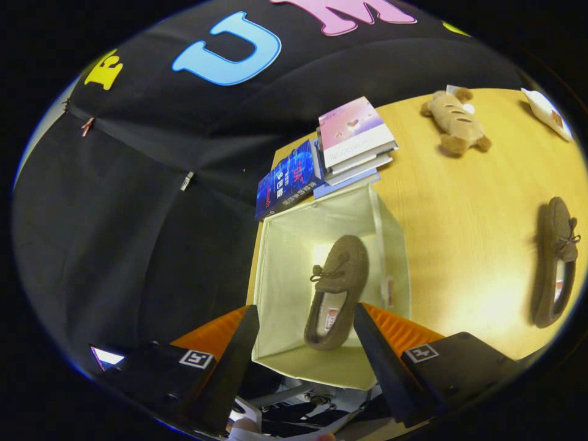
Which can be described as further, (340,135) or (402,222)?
(340,135)

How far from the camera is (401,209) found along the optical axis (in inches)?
14.25

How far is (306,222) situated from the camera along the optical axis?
335 millimetres

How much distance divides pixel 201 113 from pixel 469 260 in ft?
3.12

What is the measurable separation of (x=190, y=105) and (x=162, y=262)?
2.461 feet

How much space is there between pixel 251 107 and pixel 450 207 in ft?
2.32

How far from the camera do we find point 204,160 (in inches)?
34.05

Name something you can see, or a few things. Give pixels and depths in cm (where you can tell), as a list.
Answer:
- open storage box (392, 244)
- plush toy (456, 122): 25.1 cm
- pale wooden table (460, 203): 26.7 cm

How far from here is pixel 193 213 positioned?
865mm

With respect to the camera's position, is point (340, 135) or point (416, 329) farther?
point (340, 135)

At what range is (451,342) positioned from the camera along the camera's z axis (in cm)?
5.4

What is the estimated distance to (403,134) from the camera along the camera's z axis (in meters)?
0.41

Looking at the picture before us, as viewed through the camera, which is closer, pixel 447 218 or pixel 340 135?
pixel 447 218

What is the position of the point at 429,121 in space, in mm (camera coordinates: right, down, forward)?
(330, -292, 359)

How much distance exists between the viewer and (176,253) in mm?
773

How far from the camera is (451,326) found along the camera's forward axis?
0.653ft

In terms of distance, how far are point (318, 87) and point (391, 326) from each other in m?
0.70

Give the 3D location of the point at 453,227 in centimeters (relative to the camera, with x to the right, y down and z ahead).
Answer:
(27.3, 1.1, 26.7)
